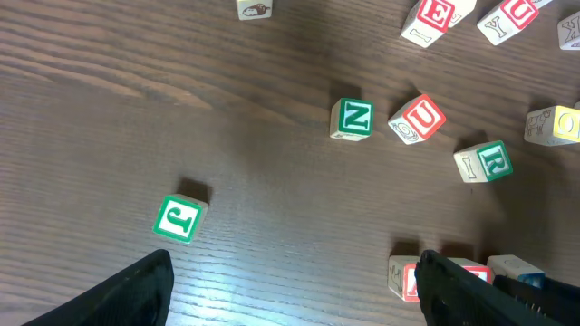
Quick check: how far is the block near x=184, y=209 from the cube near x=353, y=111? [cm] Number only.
15.5

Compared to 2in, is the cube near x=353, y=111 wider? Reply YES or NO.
NO

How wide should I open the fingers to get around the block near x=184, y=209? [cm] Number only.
3.2

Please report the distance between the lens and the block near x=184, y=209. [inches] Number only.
8.8

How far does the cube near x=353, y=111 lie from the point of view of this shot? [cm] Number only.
24.4

